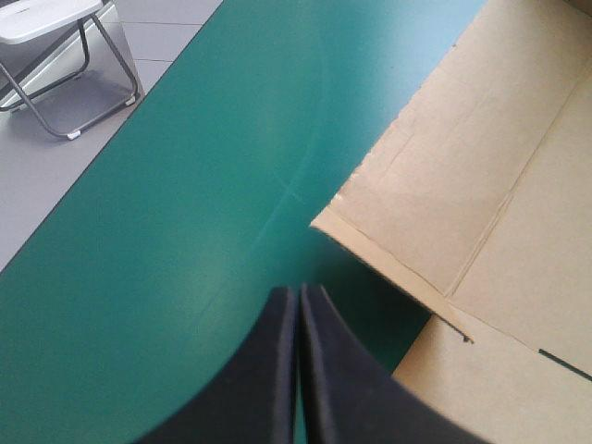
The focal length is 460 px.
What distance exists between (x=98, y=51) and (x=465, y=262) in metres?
1.73

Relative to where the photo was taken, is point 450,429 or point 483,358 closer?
point 450,429

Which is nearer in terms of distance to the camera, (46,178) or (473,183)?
(473,183)

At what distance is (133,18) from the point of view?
1.18 m

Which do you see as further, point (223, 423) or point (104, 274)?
point (104, 274)

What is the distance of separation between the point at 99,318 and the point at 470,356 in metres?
0.23

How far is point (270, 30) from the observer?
0.56 meters

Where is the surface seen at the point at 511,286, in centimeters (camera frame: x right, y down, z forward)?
(13.9, 5.6, 29.4)

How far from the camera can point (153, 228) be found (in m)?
0.34

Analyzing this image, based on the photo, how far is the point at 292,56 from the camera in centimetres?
50.9

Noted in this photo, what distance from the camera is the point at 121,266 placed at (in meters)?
0.32

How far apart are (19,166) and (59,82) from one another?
377 millimetres

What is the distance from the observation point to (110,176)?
0.38m

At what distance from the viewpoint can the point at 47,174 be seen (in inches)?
51.35

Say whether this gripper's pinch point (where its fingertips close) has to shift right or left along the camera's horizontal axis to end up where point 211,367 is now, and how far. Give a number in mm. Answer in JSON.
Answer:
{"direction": "left", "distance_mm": 48}

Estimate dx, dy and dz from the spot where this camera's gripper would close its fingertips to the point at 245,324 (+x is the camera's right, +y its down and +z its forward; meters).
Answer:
(-0.030, 0.046, 0.163)

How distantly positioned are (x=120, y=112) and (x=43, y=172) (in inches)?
12.12

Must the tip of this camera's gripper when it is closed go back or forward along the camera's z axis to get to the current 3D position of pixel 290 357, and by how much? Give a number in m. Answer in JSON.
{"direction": "back", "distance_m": 0.033}

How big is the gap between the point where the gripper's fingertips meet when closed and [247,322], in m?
0.17

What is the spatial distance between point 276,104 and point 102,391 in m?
0.29

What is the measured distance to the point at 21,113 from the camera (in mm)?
1516

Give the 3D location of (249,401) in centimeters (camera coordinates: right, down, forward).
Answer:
(-0.6, 3.0, 6.9)

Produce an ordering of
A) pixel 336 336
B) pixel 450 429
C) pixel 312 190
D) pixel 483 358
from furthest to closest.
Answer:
pixel 312 190
pixel 483 358
pixel 336 336
pixel 450 429

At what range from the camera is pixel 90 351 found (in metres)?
0.28

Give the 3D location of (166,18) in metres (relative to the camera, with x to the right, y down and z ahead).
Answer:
(-0.319, -0.459, 1.166)

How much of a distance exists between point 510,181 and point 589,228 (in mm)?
60

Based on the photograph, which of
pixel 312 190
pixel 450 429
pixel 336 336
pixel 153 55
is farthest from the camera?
pixel 153 55
